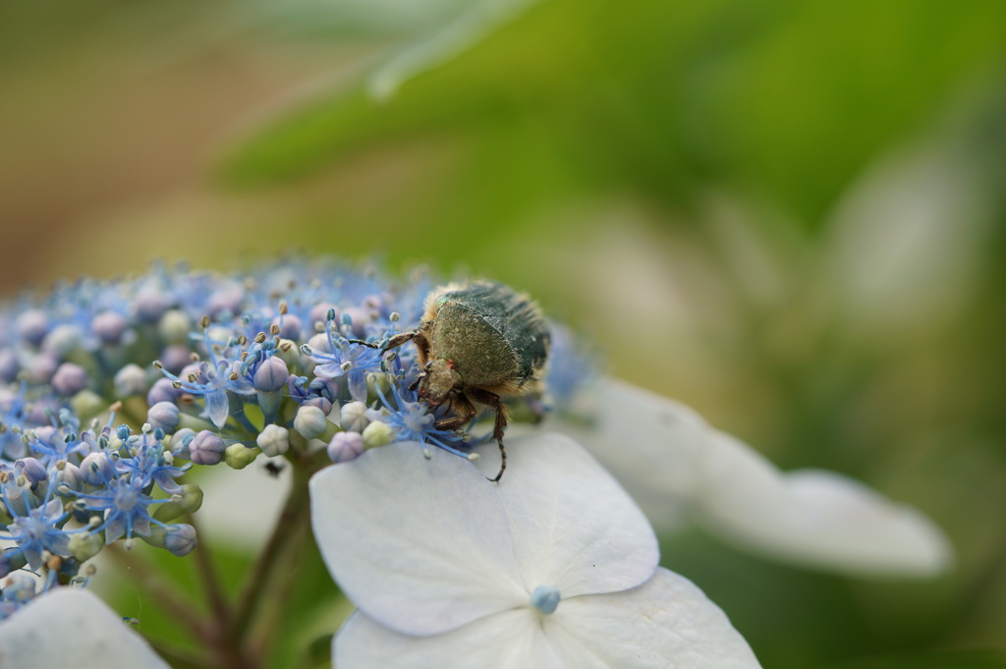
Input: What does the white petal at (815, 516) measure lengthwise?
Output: 0.7 inches
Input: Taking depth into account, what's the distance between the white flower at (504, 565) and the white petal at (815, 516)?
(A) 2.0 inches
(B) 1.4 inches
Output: (B) 1.4 inches
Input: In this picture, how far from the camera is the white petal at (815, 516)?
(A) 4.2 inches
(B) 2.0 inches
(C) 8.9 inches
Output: (A) 4.2 inches
